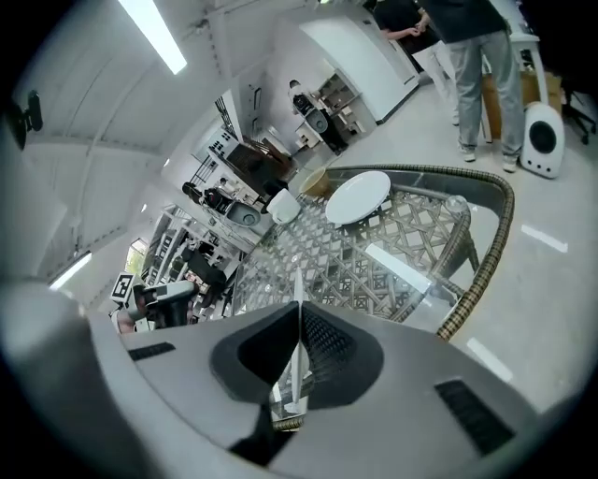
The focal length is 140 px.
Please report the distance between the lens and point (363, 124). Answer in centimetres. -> 211.6 centimetres
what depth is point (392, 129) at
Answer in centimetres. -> 172.3 centimetres
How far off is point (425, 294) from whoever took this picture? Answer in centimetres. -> 12.7 centimetres
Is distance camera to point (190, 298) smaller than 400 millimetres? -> yes
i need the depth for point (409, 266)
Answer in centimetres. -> 16.0 centimetres
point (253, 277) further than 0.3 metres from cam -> yes
